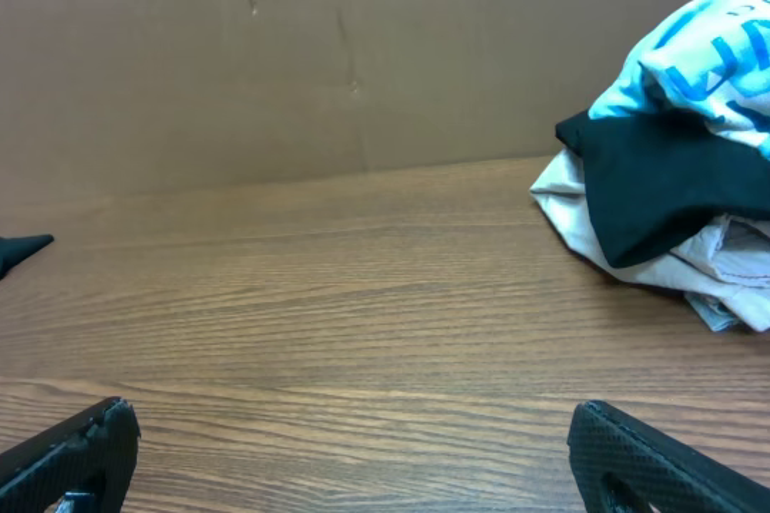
Is the blue cloth at 719,64 beyond where the jaws end up after a 20 inches advance along their pointing direction?
A) Yes B) No
B
Left/right offset of the blue cloth at 719,64 with respect to the end effector?
A) 8.8 inches right B) 8.8 inches left
A
